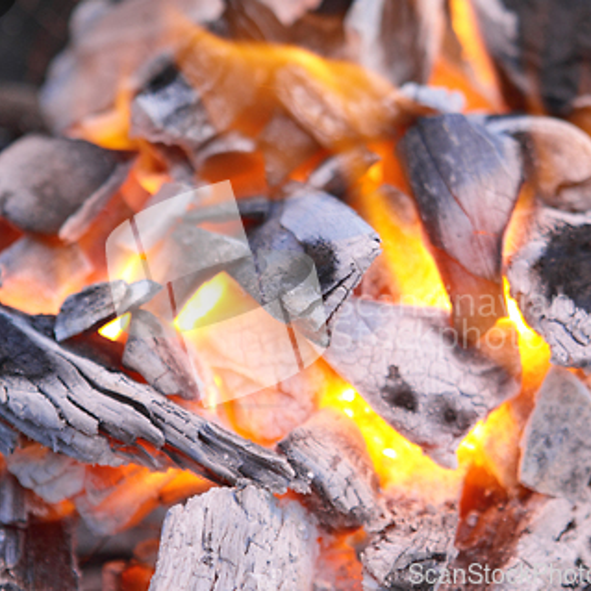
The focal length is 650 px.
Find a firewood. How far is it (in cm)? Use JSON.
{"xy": [464, 208], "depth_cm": 25.2}
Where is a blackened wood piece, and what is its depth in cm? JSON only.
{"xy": [586, 273], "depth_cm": 24.4}
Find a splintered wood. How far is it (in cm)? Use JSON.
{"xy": [417, 373], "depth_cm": 24.8}
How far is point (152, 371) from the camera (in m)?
0.242
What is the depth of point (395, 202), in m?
0.278
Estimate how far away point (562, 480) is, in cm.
25.6
